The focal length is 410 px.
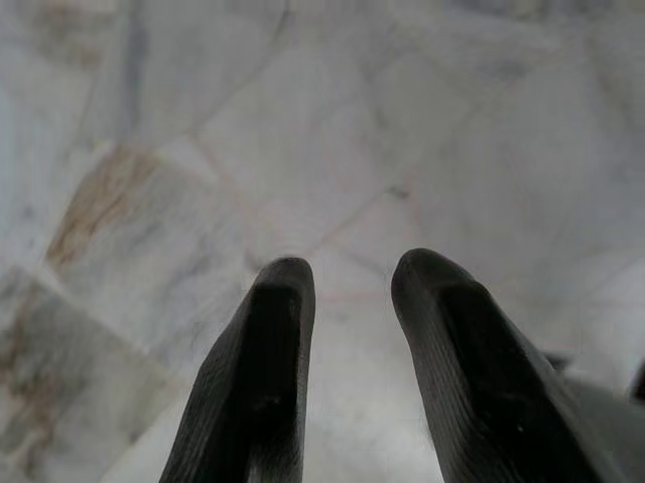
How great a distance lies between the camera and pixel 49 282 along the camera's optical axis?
826 millimetres

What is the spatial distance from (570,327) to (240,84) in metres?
0.704

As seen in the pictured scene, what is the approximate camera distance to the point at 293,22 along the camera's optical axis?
2.591 ft

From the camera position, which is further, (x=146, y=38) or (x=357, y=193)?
(x=146, y=38)

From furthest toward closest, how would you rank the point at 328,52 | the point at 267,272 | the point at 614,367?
the point at 328,52
the point at 614,367
the point at 267,272

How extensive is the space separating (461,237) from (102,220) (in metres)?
0.671

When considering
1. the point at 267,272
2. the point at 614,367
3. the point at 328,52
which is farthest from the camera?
the point at 328,52

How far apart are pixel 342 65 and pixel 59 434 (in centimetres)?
89.5

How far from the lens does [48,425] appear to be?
815mm

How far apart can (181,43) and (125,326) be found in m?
0.567

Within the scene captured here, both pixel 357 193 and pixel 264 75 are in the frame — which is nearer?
pixel 357 193

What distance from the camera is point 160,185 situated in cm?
78.6

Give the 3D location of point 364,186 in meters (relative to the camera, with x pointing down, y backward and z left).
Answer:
(-0.092, -0.680, -0.063)

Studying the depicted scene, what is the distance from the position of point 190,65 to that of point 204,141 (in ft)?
0.543

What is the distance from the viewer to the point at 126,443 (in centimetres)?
76.4

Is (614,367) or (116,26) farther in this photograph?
(116,26)

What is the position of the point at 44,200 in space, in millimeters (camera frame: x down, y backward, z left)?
(-87, -846, 581)

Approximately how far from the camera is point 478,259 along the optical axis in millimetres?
629

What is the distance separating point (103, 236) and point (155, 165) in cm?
17.4

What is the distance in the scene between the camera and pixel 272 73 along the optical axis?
0.782 metres

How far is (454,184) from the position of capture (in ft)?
2.124

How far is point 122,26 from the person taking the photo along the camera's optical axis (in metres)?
0.849

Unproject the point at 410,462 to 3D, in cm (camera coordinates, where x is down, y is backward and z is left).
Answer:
(33.7, -62.9, -12.9)
